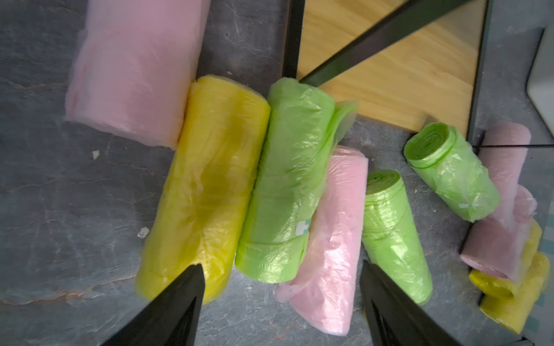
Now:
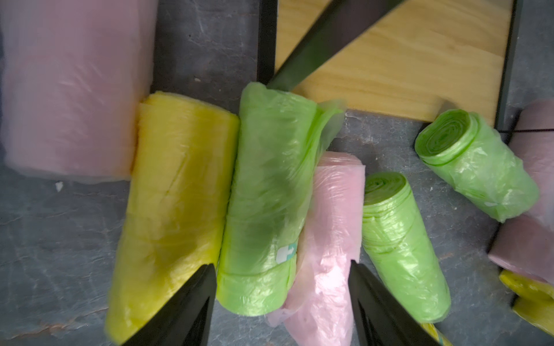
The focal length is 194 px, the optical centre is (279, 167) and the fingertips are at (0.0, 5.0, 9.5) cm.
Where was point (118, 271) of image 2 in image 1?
[158, 229]
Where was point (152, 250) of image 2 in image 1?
[194, 212]
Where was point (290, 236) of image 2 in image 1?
[307, 212]
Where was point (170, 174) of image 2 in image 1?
[214, 146]
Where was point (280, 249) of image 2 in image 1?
[299, 222]
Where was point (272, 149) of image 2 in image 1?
[299, 133]
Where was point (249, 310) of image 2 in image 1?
[269, 277]
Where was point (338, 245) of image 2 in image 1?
[345, 225]
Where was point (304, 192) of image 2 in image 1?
[322, 174]
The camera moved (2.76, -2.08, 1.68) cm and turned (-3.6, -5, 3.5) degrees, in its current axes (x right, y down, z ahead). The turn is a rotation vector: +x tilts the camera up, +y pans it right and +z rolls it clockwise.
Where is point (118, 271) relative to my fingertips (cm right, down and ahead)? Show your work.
Match in image 1: (158, 229)
Lens distortion: small
Without the rotation = (158, 229) rotated by (3.6, 5, -3.5) degrees = (186, 220)
Disparity in x = 186 - 118 = 68 px
Pixels from centre = 186 - 279 = -93 px
Depth = (focal length * move right - pixels from centre * move ahead) / disparity = (194 * 2.76 - (-93) * 1.68) / 68 = (535.44 - (-156.24)) / 68 = 691.68 / 68 = 10.2 cm
Right of the camera ~ -8.5 cm
Down from the camera ~ 5.1 cm
From the fingertips = (right, down, depth) - fingertips = (-8.5, 5.1, 10.2) - (0.0, 5.0, 9.5) = (-8.5, 0.1, 0.7) cm
Is that point where the fingertips would close? no
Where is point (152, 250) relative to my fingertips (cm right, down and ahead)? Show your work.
Match in image 1: (194, 212)
Lens distortion: small
Without the rotation = (194, 212) rotated by (3.6, 5, -3.5) degrees = (217, 202)
Disparity in x = 217 - 152 = 65 px
Pixels from centre = 217 - 279 = -62 px
Depth = (focal length * move right - pixels from centre * move ahead) / disparity = (194 * 2.76 - (-62) * 1.68) / 65 = (535.44 - (-104.16)) / 65 = 639.6 / 65 = 9.8 cm
Right of the camera ~ -6.5 cm
Down from the camera ~ 4.0 cm
From the fingertips = (right, down, depth) - fingertips = (-6.5, 4.0, 9.8) - (0.0, 5.0, 9.5) = (-6.5, -1.0, 0.3) cm
Is that point where the fingertips would close? no
